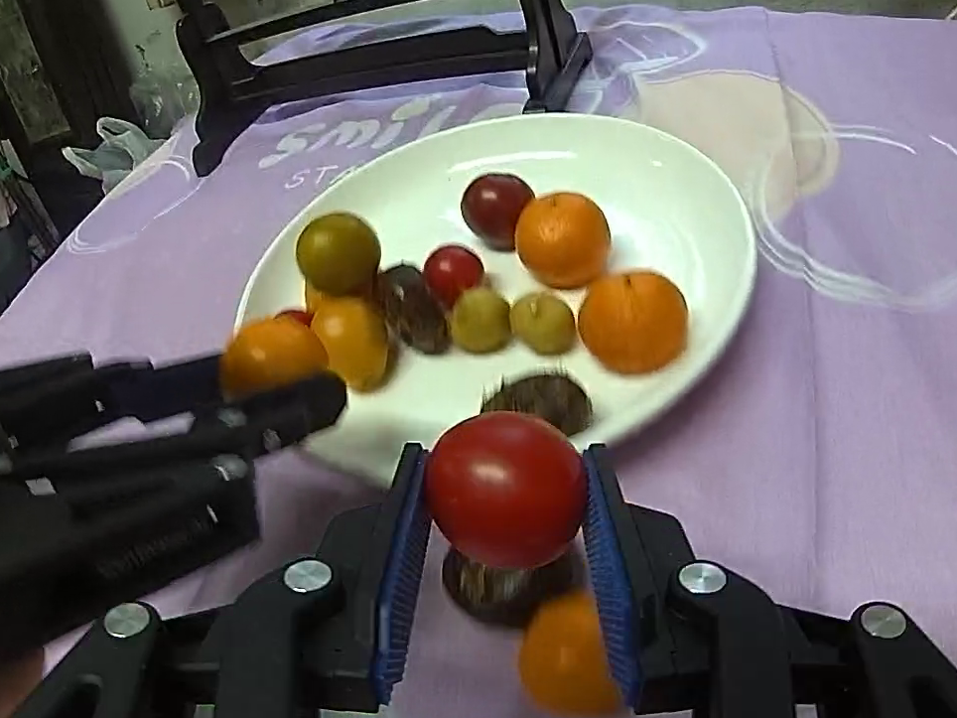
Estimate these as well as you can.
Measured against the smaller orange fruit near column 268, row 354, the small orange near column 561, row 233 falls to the right in the image.
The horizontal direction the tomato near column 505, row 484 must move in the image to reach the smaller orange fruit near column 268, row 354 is left.
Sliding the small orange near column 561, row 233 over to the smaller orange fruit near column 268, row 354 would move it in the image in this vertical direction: down.
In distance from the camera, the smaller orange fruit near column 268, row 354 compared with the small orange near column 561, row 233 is closer.
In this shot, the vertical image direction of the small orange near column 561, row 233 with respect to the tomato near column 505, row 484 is up.
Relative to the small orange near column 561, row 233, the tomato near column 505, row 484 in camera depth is closer.
